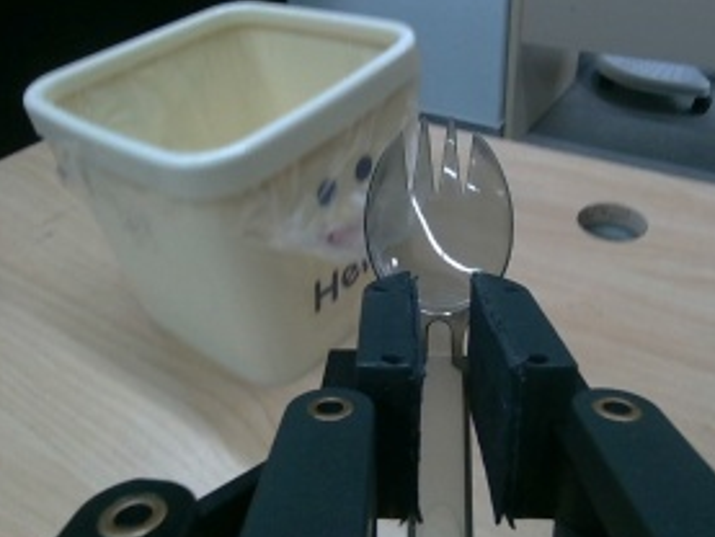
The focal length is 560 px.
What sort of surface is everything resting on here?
A light wood-grain tabletop
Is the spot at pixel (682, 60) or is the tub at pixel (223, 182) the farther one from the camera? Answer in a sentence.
Of the spot at pixel (682, 60) and the tub at pixel (223, 182), the camera is farther from the spot at pixel (682, 60).
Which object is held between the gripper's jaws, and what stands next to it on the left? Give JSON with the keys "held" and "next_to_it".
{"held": "clear plastic spork", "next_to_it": "cream-coloured bin"}
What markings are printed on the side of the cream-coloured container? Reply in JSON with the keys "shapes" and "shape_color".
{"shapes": "two dots like eyes, above some lettering", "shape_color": "dark blue"}
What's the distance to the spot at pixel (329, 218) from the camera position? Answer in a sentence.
The spot at pixel (329, 218) is at a depth of 27.6 cm.
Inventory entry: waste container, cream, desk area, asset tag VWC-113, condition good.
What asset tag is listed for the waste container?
VWC-113
